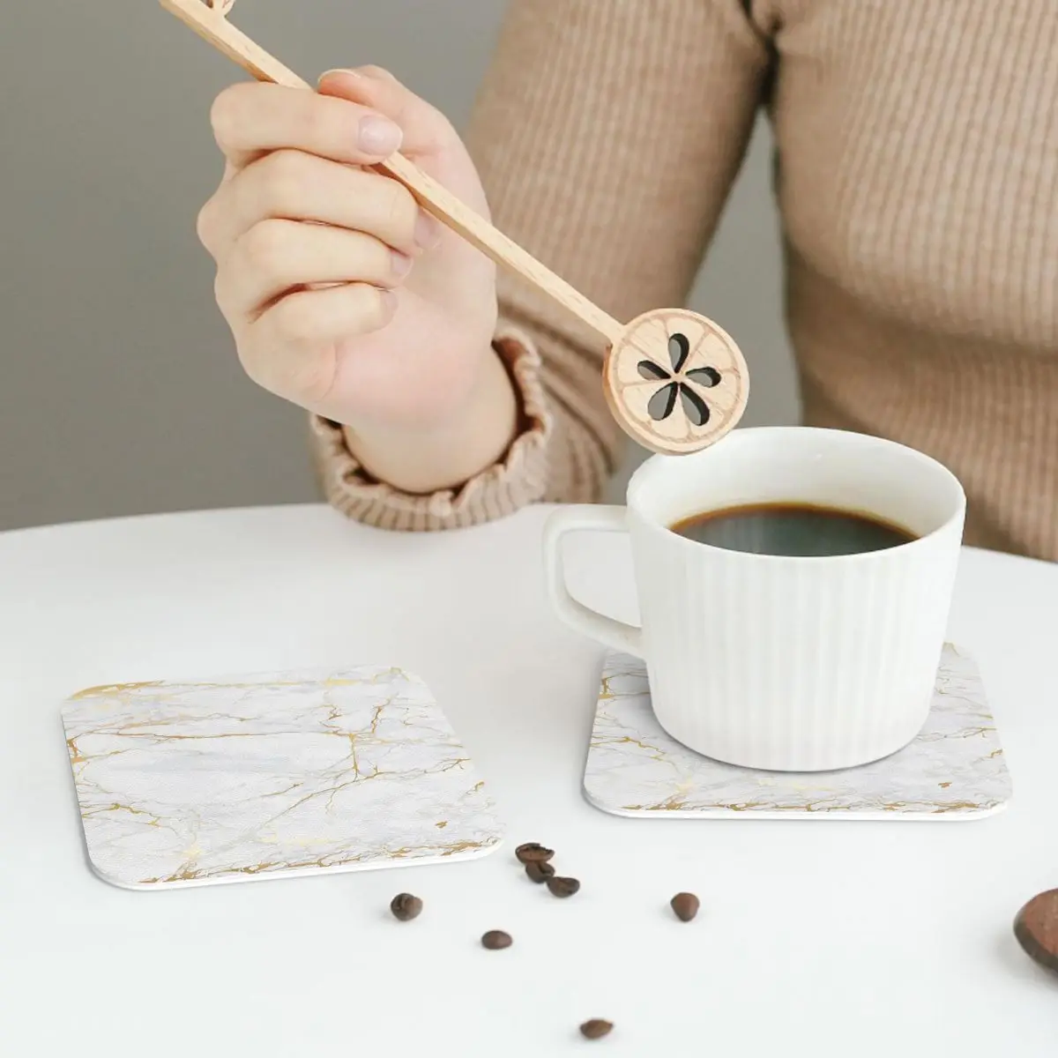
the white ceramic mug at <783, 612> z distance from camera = 52.7 centimetres
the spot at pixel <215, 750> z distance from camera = 55.2 centimetres
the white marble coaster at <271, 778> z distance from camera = 54.0 centimetres
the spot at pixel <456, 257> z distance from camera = 65.0 centimetres
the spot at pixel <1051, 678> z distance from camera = 58.8 centimetres
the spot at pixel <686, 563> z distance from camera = 53.0 centimetres
